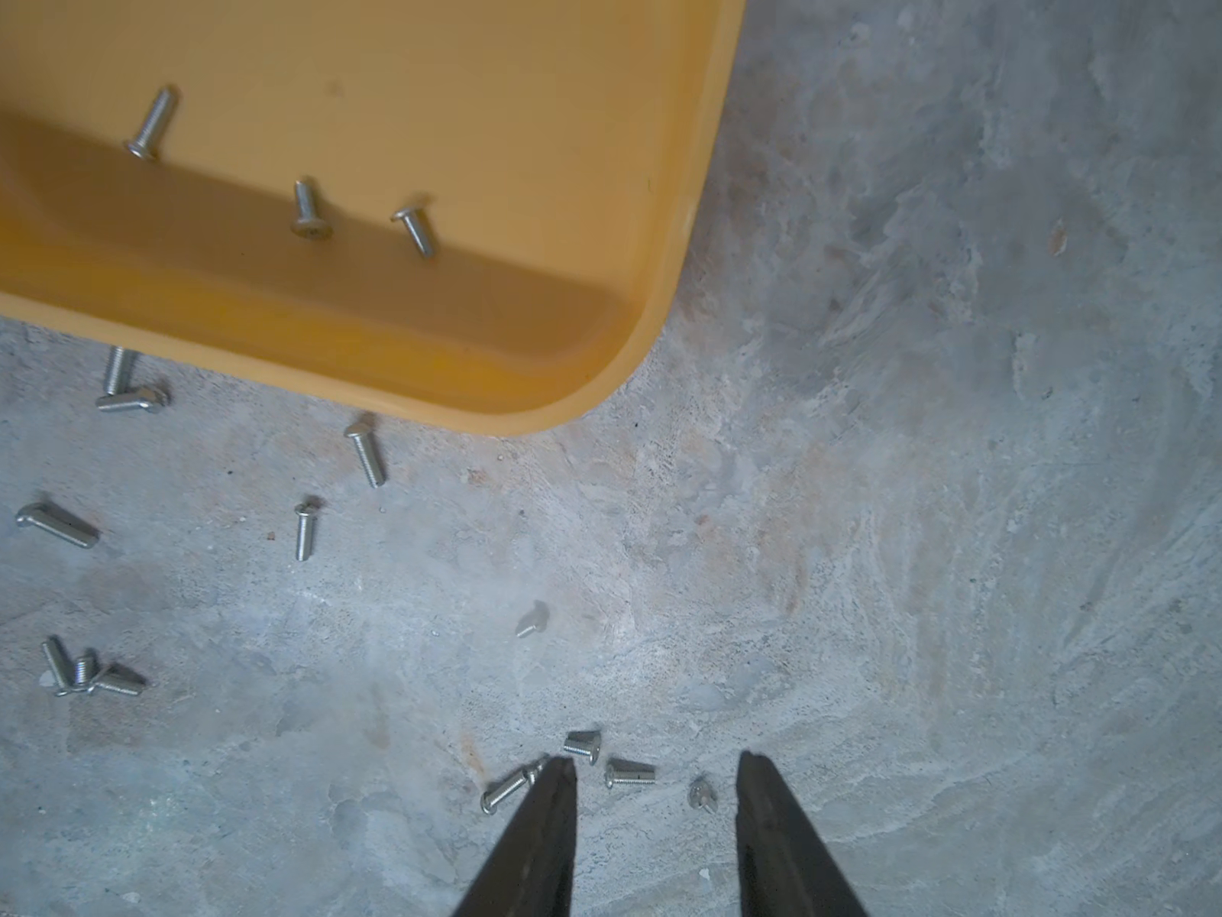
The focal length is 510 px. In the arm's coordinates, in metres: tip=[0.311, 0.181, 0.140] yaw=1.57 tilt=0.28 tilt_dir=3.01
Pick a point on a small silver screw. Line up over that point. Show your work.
Small silver screw: at (308, 227)
Where the gripper would land: (647, 553)
Offset right in the picture ≈ -0.119 m
Offset up in the picture ≈ 0.116 m
Picture right, in the arm's axes = (cos(yaw), sin(yaw)) = (cos(1.57), sin(1.57)) = (0.001, 1.000)
Picture up, in the arm's axes = (-sin(yaw), cos(yaw)) = (-1.000, 0.001)
Move = offset right × picture right + offset up × picture up = -0.119 × (0.001, 1.000) + 0.116 × (-1.000, 0.001) = (-0.116, -0.119) m
Goal = tip + move = (0.311, 0.181) + (-0.116, -0.119) = (0.195, 0.062) m
Distance to move = √((-0.116)² + (-0.119)²) = 0.166 m
Lined up before moving (within 0.02 m)? 0.166 ≥ 0.02, so no
